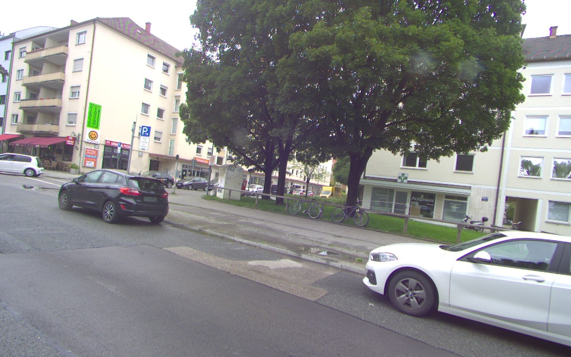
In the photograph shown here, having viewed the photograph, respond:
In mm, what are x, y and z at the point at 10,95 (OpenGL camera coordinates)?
(-35639, 10329, -40469)

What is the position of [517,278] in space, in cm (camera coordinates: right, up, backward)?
(298, -123, -388)

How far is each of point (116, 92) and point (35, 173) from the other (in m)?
14.5

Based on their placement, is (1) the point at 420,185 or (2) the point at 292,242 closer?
(2) the point at 292,242

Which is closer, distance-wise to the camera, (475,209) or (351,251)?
(351,251)

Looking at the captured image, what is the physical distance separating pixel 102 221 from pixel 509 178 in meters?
26.3

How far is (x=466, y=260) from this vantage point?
4.22 m

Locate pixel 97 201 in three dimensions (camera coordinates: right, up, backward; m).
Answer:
(-5.43, -0.63, -8.90)

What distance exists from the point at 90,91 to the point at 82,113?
2.30m

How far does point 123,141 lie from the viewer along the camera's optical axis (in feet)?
113

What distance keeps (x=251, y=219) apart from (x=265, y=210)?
337 centimetres

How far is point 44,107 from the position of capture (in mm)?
34410

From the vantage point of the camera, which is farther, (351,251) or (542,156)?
(542,156)

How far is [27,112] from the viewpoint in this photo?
38.3m

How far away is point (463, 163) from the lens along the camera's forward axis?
2462 centimetres

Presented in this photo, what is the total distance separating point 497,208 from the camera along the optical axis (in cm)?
2307

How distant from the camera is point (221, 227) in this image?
1008 centimetres

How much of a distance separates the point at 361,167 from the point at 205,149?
3137 centimetres

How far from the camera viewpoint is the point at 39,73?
129 ft

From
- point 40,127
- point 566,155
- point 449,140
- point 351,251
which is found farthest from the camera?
point 40,127

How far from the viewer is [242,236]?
8.88 meters

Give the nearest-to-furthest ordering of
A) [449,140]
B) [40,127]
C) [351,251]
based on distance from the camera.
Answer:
1. [351,251]
2. [449,140]
3. [40,127]

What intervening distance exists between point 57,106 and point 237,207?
1308 inches
